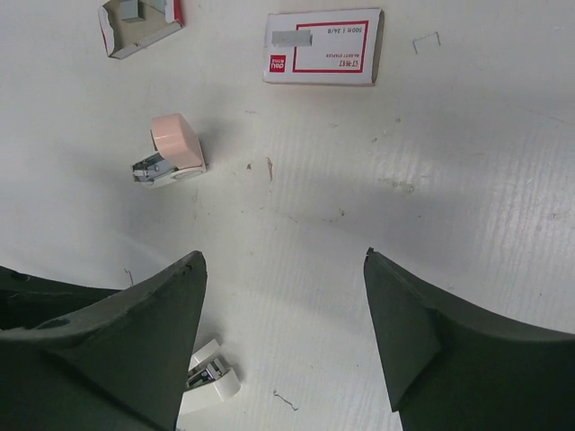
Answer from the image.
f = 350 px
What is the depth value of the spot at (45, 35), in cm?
Approximately 31.3 centimeters

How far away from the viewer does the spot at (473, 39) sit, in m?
Approximately 0.178 meters

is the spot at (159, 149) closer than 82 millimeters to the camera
No

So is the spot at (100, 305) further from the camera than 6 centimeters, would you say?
Yes

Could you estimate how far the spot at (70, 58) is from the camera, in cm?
Approximately 30.3 centimeters

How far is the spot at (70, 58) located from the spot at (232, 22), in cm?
Approximately 16.8 centimeters

